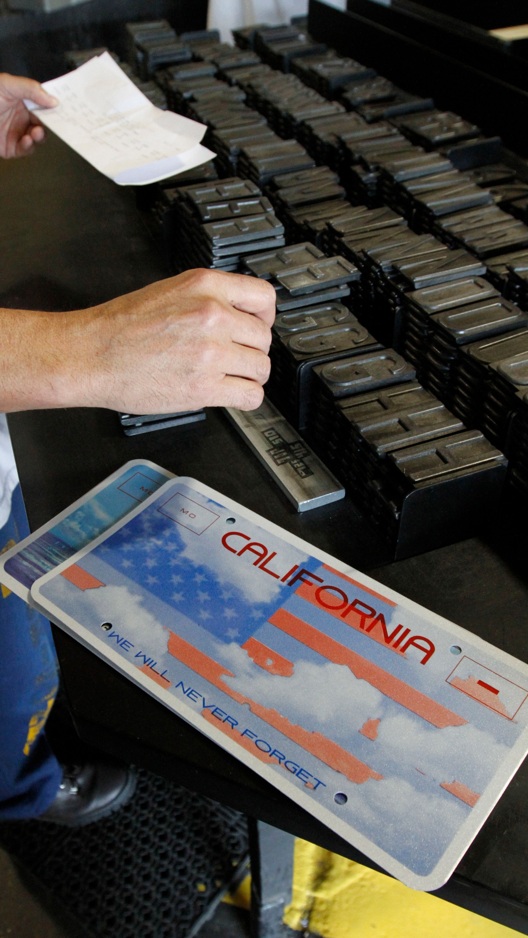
the work boot at <90, 793> distance to camera ... 149 cm
closer: the spot at <39, 554> or the spot at <216, 248> ... the spot at <39, 554>
estimated depth of the spot at <348, 536> ... 108 cm
the spot at <503, 694> depth ... 94 cm
3D distance between the spot at <216, 248> and the work boot at <90, 793> ... 77 cm
